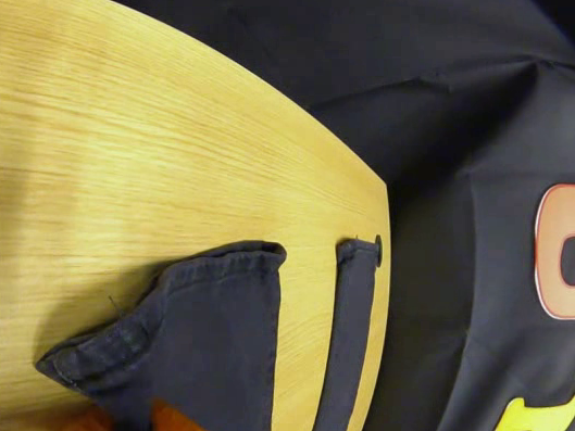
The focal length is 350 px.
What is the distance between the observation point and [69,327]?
98 millimetres

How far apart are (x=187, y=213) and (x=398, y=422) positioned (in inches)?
28.61

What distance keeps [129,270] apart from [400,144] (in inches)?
27.19

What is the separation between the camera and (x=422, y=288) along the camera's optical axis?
649mm

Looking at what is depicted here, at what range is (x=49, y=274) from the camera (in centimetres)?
9.5

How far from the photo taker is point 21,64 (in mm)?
92

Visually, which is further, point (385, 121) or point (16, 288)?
point (385, 121)

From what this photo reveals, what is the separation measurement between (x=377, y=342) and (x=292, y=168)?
1.523 ft

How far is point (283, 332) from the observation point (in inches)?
9.67

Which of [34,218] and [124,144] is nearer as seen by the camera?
[34,218]

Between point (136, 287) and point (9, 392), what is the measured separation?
71 mm

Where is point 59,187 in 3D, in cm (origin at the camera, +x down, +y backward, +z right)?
(-1.4, -10.3, -7.8)

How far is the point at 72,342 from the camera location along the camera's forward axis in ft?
0.31

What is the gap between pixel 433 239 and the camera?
653 mm

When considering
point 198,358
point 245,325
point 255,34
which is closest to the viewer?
point 198,358

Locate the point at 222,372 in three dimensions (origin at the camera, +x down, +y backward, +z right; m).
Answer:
(0.095, -0.166, -0.029)

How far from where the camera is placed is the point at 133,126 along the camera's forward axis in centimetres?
13.9

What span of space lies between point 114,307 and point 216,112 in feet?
0.46

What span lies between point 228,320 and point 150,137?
11.5cm

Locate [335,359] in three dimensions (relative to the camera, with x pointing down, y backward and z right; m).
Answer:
(0.170, -0.351, 0.064)

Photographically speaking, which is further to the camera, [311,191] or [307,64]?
[307,64]

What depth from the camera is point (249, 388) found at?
18.8cm

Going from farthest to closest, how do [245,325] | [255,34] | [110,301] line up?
[255,34] > [245,325] > [110,301]
